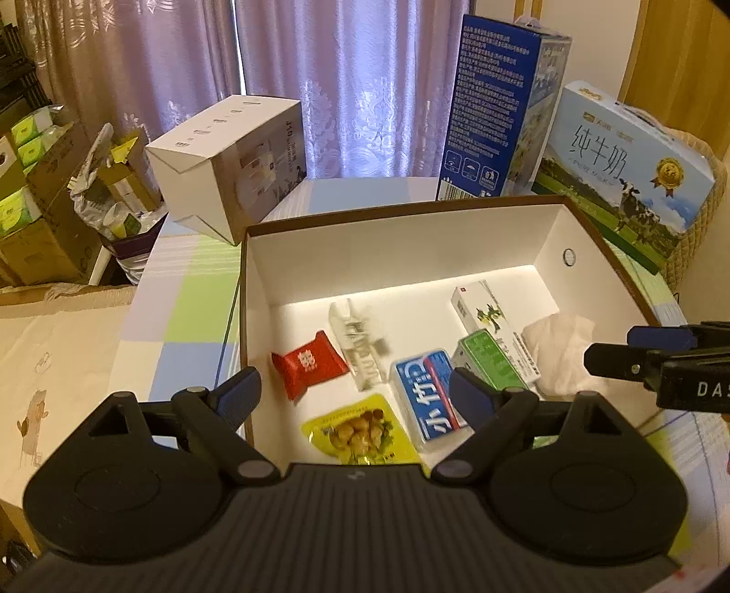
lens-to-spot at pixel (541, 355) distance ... 0.296 meters
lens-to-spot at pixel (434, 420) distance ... 0.260 meters
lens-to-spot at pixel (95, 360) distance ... 0.598 meters
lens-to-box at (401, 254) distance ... 0.342 meters
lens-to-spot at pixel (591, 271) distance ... 0.302 meters
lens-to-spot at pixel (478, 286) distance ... 0.355 meters
